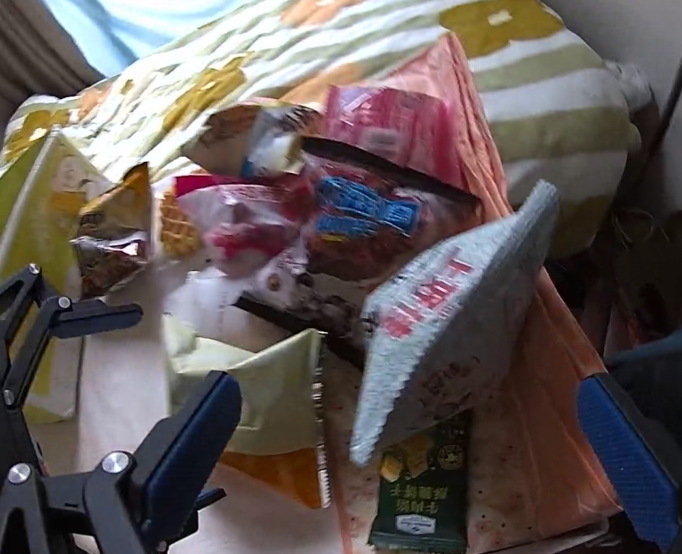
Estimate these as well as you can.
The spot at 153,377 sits 11.7 in from the camera.
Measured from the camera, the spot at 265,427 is 7.8 in away.
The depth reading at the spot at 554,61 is 21.0 in.
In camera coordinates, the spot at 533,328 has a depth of 6.9 in.
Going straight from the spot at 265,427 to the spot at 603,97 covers 25.3 in.
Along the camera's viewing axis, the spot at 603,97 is 19.1 in out.
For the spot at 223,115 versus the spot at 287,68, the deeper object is the spot at 287,68.
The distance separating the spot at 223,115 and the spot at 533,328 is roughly 11.1 in.
